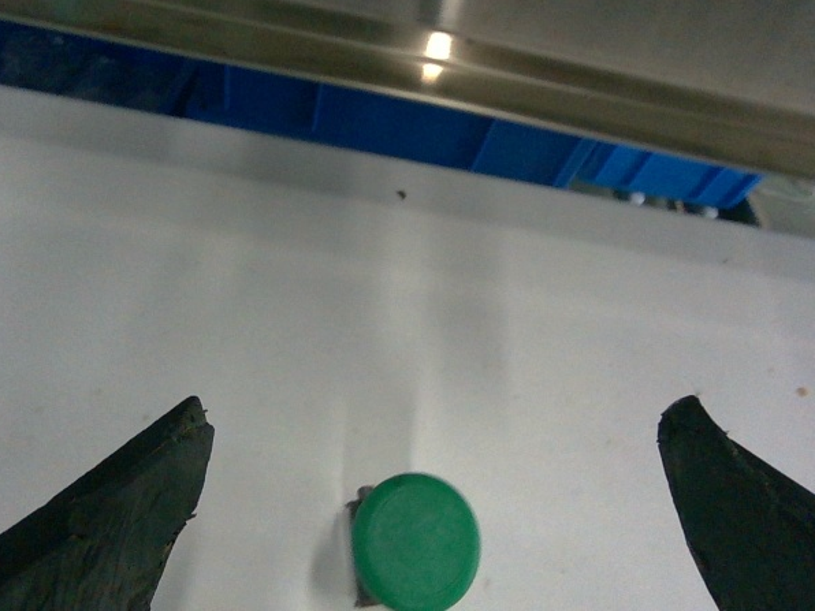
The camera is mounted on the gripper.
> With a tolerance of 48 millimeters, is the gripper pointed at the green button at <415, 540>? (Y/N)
N.
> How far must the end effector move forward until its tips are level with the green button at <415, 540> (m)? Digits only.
0.022
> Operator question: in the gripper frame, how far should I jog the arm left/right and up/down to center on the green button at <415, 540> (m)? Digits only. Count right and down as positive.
(-0.002, 0.067)
